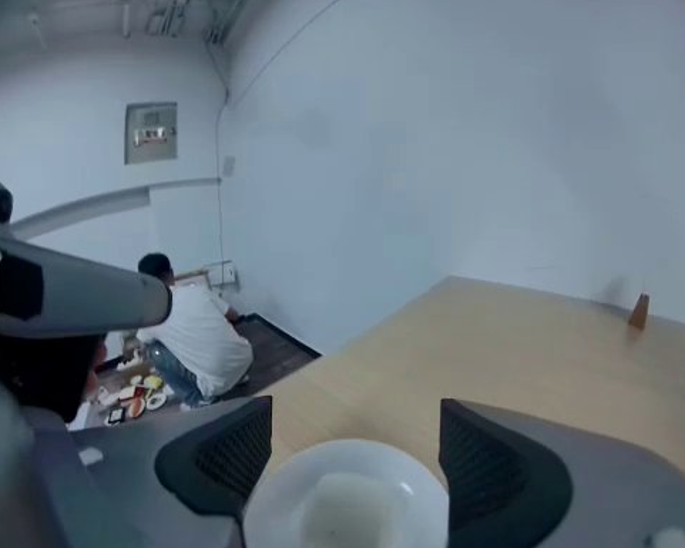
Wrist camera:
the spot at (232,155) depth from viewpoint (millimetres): 1542
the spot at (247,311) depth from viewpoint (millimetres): 1836
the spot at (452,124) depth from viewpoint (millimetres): 522
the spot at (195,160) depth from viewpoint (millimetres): 1498
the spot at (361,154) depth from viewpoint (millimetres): 772
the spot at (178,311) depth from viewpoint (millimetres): 895
